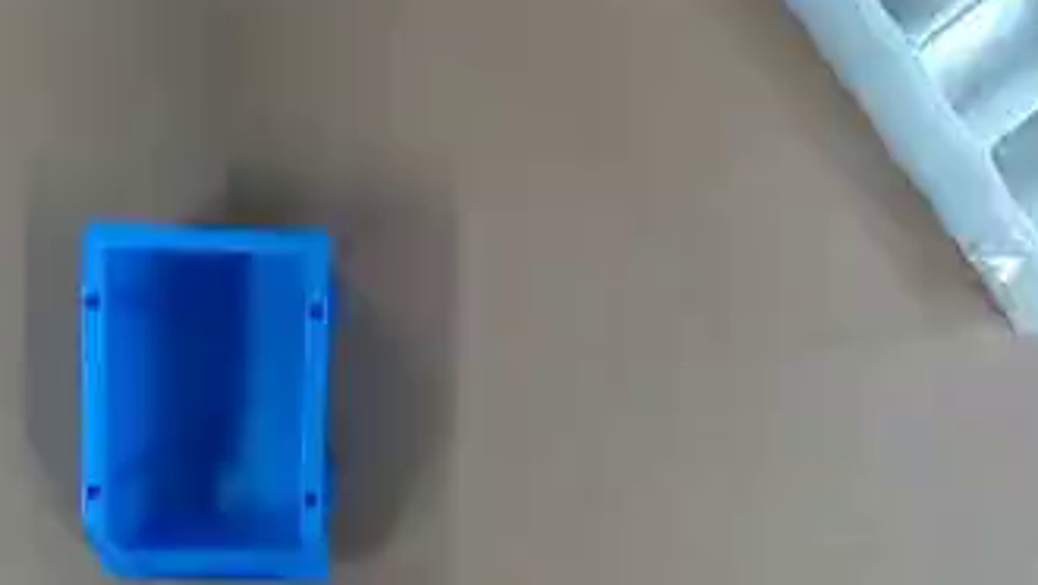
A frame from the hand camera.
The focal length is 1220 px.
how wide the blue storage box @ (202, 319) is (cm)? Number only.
11.1

